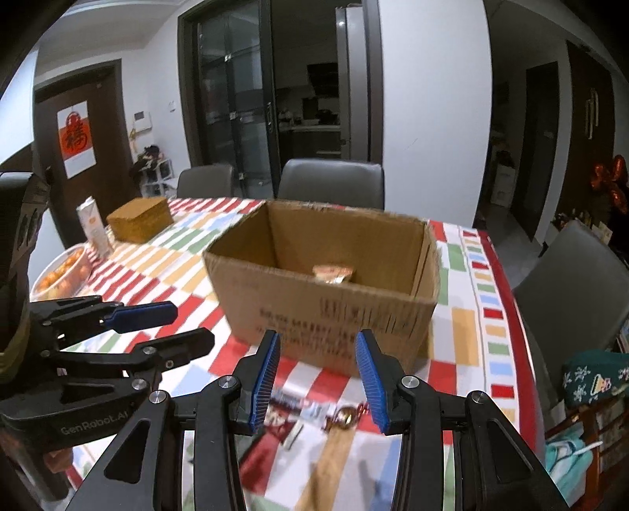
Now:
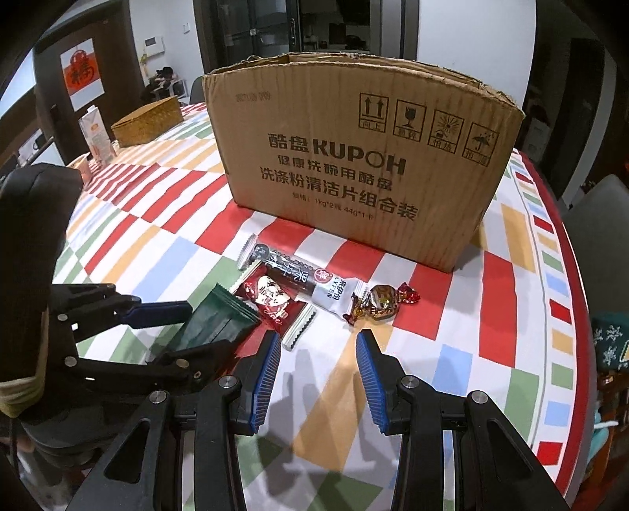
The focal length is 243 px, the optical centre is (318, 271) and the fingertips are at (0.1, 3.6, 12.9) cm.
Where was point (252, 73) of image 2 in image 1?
[243, 270]
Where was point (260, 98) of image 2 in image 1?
[251, 287]
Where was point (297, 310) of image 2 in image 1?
[291, 426]
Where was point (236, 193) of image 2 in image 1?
[233, 330]
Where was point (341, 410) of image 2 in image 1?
[324, 485]
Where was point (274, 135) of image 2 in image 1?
[264, 311]
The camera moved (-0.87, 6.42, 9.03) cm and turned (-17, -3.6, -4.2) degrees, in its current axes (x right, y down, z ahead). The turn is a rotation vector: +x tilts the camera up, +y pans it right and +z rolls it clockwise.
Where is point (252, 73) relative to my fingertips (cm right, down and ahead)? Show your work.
Match in image 1: (243, 270)
Lens distortion: too large to triangulate
Depth by eye ~ 11.9 cm
Right of the camera ~ -4.4 cm
Down from the camera ~ -13.3 cm
Offset = (right, down, depth) - fingertips = (-4.4, -13.3, 11.9) - (0.1, 3.6, 12.9) = (-4.5, -16.9, -1.0) cm
Between the fingers? no
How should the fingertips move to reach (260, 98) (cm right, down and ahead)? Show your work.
Match in image 1: (251, 287)
Lens distortion: too large to triangulate
Depth by eye ~ 13.5 cm
Right of the camera ~ -4.0 cm
Down from the camera ~ -12.1 cm
Offset = (right, down, depth) - fingertips = (-4.0, -12.1, 13.5) - (0.1, 3.6, 12.9) = (-4.1, -15.7, 0.6) cm
Between the fingers? no
